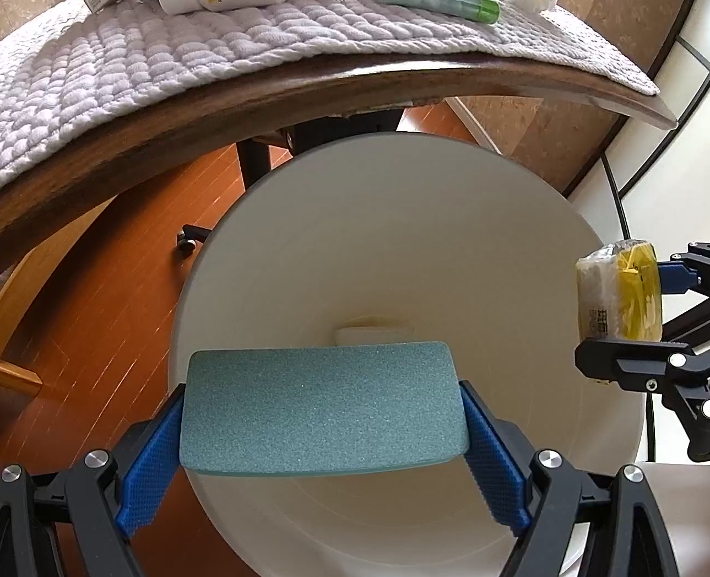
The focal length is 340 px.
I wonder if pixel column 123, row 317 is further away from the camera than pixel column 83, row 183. Yes.
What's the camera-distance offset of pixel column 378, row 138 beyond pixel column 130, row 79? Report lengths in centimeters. 9.7 cm.
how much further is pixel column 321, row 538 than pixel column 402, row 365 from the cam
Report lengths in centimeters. 5.2 cm.
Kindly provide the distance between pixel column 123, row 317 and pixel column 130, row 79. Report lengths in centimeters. 98.1 cm.
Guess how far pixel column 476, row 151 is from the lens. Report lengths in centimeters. 18.8 cm.
